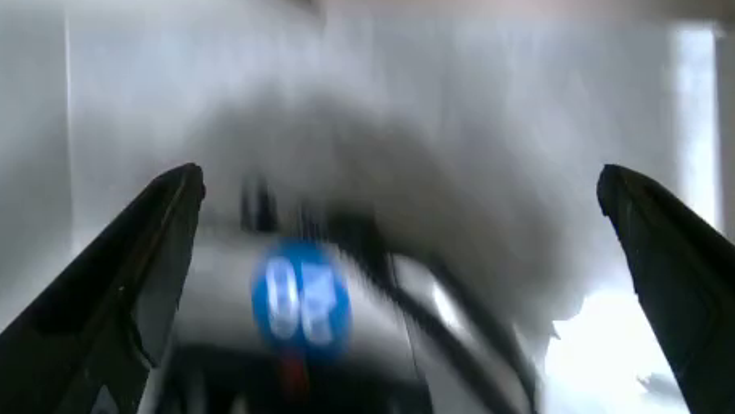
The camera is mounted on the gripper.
Along the camera's viewing axis, point (x=224, y=335) is 530 millimetres out.
From where the picture was taken, point (x=442, y=401) is about 491 millimetres away.
As the crow flies, point (x=495, y=293) to point (x=442, y=401) is 240 millimetres.
Point (x=45, y=78) is farther from the camera than point (x=432, y=327) by 281 millimetres.
Looking through the camera, point (x=271, y=287) is about 508 millimetres away.
Relative to the camera, point (x=495, y=293) sits at a depth of 700 millimetres.
In this image, the depth of point (x=97, y=34) is roughly 757 millimetres.
